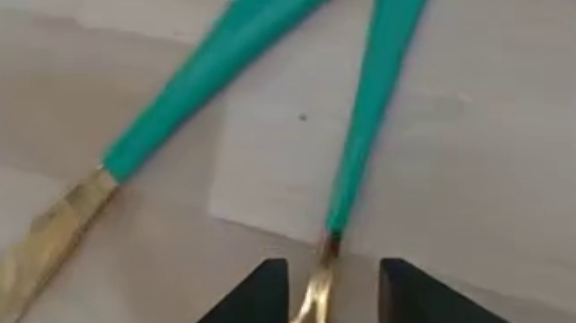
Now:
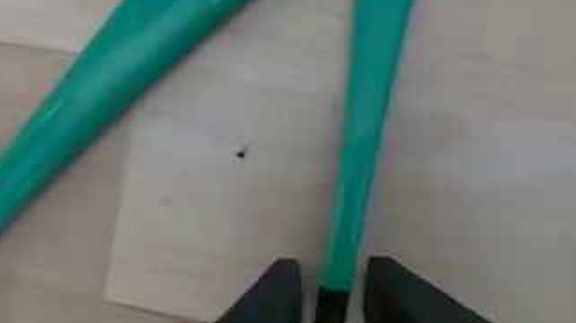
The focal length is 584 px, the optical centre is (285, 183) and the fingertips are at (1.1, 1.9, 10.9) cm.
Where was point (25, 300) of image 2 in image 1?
[157, 214]
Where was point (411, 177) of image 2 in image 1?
[418, 142]
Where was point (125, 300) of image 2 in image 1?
[224, 216]
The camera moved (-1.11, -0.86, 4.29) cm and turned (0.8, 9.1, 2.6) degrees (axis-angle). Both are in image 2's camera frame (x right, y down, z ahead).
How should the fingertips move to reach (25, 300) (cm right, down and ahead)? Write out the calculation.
Match in image 1: (157, 214)
Lens distortion: small
Without the rotation = (157, 214) rotated by (-0.8, -9.1, -2.6) degrees = (57, 232)
Shift in y = 232 - 300 = -68 px
Pixels from centre = 232 - 183 = 49 px
Depth = (focal length * move down - pixels from centre * move ahead) / shift = (584 * (-0.86) - 49 * 4.29) / (-68) = (-502.24 - 210.21) / (-68) = -712.45 / (-68) = 10.5 cm
Right of the camera = (x - centre x) * depth / focal length = (25 - 285) * 10.5 / 584 = -4.7 cm
Down from the camera = (y - centre y) * depth / focal length = (300 - 183) * 10.5 / 584 = 2.1 cm
From the fingertips = (right, down, depth) - fingertips = (-4.7, 2.1, 10.5) - (1.1, 1.9, 10.9) = (-5.8, 0.2, -0.4) cm
Between the fingers? no
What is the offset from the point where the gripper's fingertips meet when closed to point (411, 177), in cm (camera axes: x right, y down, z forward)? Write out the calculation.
Match in image 1: (418, 142)
Lens distortion: small
Without the rotation = (418, 142) rotated by (-0.8, -9.1, -2.6) degrees = (321, 147)
Shift in x = 321 - 411 = -90 px
Pixels from centre = 321 - 285 = 36 px
Depth = (focal length * move right - pixels from centre * move ahead) / shift = (584 * (-1.11) - 36 * 4.29) / (-90) = (-648.24 - 154.44) / (-90) = -802.68 / (-90) = 8.9 cm
Right of the camera = (x - centre x) * depth / focal length = (411 - 285) * 8.9 / 584 = 1.9 cm
Down from the camera = (y - centre y) * depth / focal length = (177 - 183) * 8.9 / 584 = -0.1 cm
From the fingertips = (right, down, depth) - fingertips = (1.9, -0.1, 8.9) - (1.1, 1.9, 10.9) = (0.8, -2.0, -2.0) cm
Between the fingers? no
